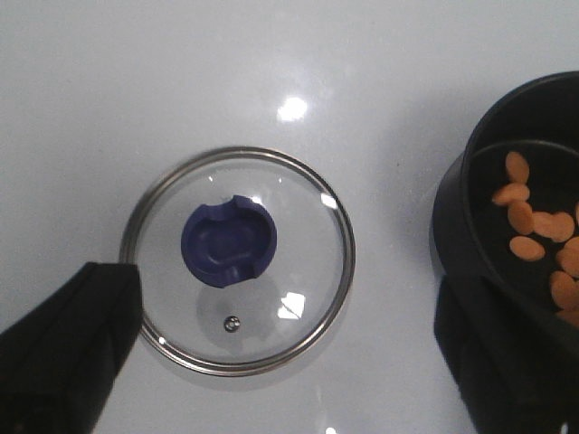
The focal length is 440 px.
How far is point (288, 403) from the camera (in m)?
0.307
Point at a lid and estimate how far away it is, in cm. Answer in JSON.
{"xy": [238, 240], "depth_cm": 28.6}
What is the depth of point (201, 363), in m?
0.310
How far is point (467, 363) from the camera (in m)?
0.094
